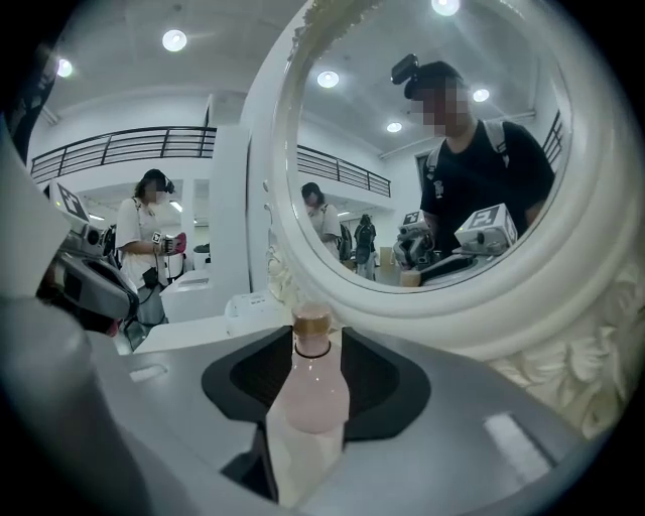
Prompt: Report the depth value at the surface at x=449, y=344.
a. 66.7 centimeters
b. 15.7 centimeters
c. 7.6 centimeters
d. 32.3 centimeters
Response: c. 7.6 centimeters

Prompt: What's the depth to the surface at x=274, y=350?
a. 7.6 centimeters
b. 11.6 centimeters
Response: a. 7.6 centimeters

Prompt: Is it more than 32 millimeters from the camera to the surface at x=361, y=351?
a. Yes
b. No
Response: a. Yes

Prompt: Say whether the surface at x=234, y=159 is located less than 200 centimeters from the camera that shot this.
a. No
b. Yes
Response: b. Yes

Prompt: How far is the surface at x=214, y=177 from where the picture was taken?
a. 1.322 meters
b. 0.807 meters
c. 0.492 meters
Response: b. 0.807 meters

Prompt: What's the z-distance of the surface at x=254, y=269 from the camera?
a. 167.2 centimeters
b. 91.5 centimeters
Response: b. 91.5 centimeters

